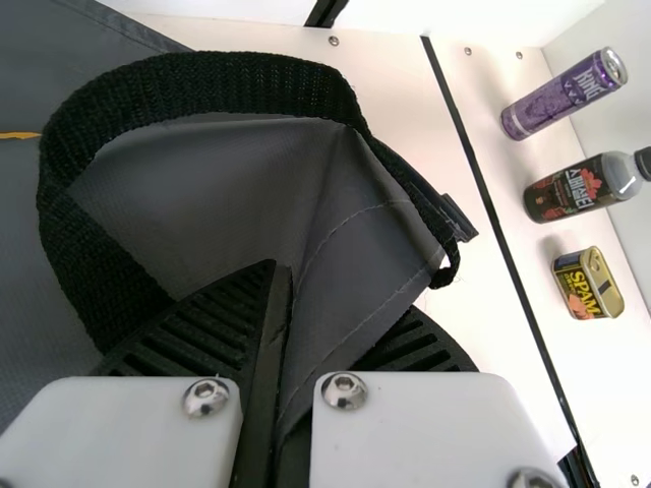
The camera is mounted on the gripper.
Roughly how far is pixel (346, 76) from pixel (21, 45) in the actual scene, in cm?
Answer:
31.8
Depth of pixel (626, 346) from the viewer, in cm?
Answer:
61.4
Can you see whether pixel (21, 45) or pixel (573, 153) is farther from the camera?
Answer:
pixel (573, 153)
Can you tell how far pixel (346, 76) is from the camera, in cm?
Answer:
48.0
please estimate depth for pixel (473, 319)
(Unit: cm)
Answer:
47.5
Work out how far pixel (538, 323) is from the camera's viewpoint. (Unit: cm)
Answer:
52.8
